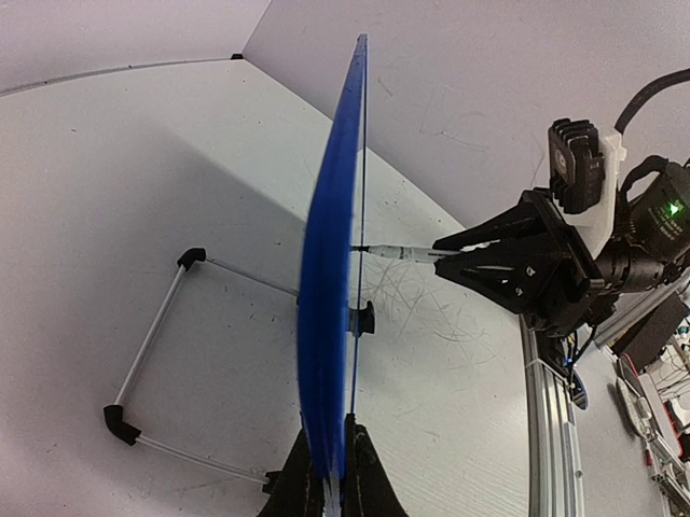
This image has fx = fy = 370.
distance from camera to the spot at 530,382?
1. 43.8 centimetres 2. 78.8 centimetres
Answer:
1
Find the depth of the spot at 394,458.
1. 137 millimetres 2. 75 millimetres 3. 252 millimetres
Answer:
3
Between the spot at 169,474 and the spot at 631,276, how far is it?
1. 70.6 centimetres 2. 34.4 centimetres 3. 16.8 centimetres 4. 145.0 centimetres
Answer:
2
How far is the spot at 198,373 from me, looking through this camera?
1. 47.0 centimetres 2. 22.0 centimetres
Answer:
2
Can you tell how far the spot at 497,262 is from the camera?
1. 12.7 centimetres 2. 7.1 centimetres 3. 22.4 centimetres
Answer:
3
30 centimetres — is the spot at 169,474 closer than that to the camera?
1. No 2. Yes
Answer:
2
